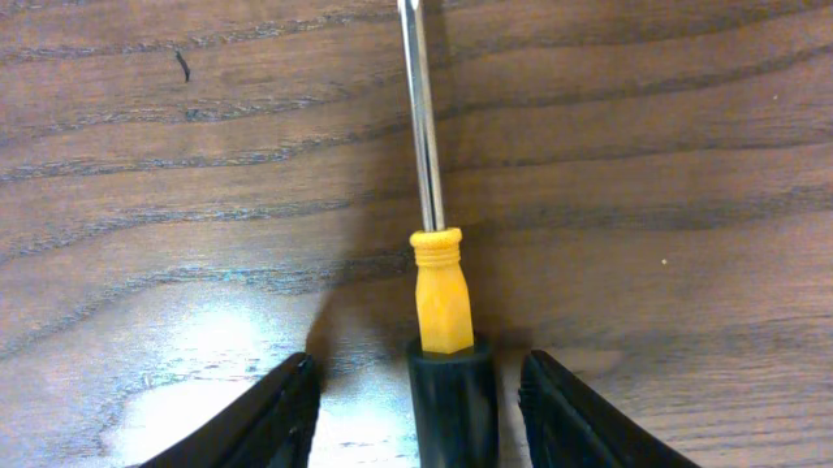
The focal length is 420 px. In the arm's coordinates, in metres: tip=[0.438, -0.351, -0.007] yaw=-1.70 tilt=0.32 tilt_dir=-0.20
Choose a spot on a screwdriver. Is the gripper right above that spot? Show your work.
Screwdriver: pixel (449, 352)
Where the gripper would land: (411, 386)
Error right in the picture ≈ 0.007 m
Error up in the picture ≈ 0.011 m
Picture right, in the arm's axes = (cos(yaw), sin(yaw)) = (cos(-1.70), sin(-1.70)) = (-0.129, -0.992)
Picture up, in the arm's axes = (-sin(yaw), cos(yaw)) = (0.992, -0.129)
Move = error right × picture right + error up × picture up = 0.007 × (-0.129, -0.992) + 0.011 × (0.992, -0.129) = (0.010, -0.008) m
Goal = tip + move = (0.438, -0.351) + (0.010, -0.008) = (0.448, -0.359) m
Length of the move = √(0.010² + (-0.008)²) = 0.013 m
Lined up (within 0.02 m)? 0.013 < 0.02, so yes
